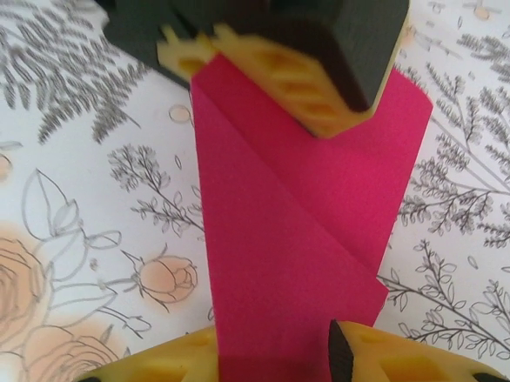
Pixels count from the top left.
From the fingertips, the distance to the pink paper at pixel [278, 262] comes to 2 cm.
